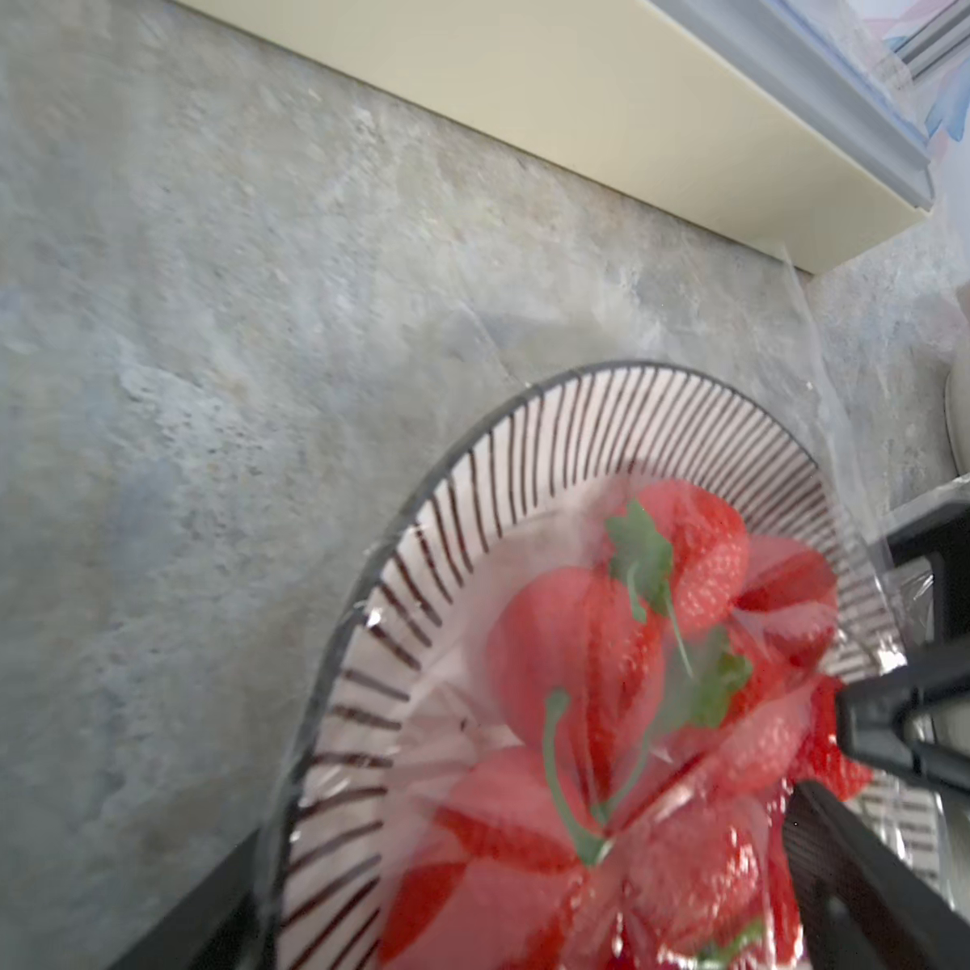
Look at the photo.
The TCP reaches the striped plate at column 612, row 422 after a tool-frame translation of 0.5 inches right, 1.5 inches up and 3.1 inches forward.
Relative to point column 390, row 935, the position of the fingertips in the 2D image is higher.
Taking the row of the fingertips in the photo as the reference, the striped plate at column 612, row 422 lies above it.
